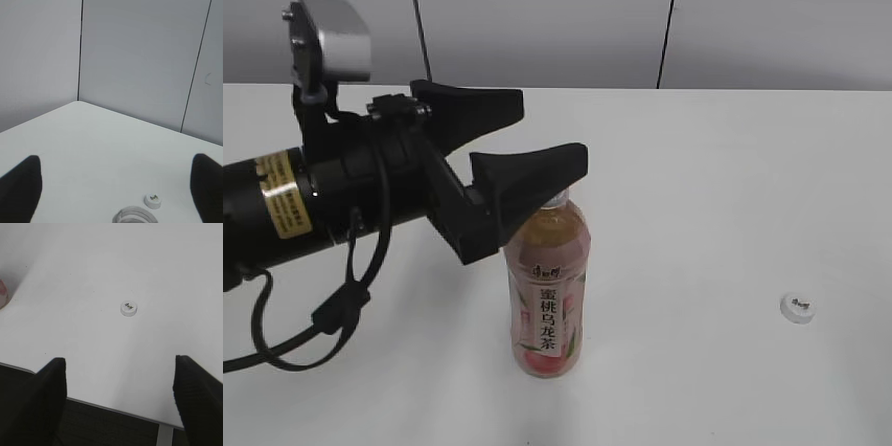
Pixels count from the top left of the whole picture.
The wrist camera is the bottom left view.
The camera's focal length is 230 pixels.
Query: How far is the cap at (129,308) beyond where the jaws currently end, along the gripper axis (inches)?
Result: Something like 11.8 in.
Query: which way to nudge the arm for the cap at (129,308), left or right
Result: Right, judging by the image.
